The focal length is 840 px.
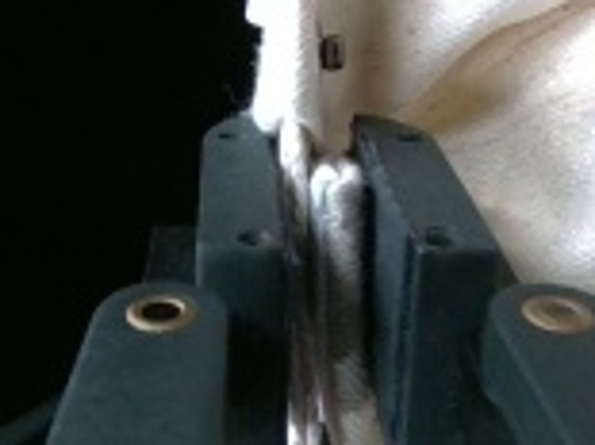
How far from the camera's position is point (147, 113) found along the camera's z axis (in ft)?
4.064

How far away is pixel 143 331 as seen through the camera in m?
0.071

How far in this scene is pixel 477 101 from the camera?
15.2cm

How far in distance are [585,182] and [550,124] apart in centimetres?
1.2

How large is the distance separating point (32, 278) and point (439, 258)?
3.852 feet

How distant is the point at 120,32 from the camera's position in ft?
3.955

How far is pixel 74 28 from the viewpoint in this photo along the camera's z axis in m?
1.171

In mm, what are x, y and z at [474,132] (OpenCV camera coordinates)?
(32, -17, 153)

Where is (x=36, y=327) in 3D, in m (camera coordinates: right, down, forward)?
(-0.375, 0.150, 1.195)

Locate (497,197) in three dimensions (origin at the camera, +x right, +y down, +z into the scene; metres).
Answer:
(0.035, -0.005, 0.152)

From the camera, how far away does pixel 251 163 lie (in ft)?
0.312

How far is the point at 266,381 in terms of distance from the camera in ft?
0.272

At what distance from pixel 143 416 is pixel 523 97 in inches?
4.28

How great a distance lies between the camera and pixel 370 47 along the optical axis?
13.0 cm

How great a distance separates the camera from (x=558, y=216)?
0.146m

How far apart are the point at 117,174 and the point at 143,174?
42mm
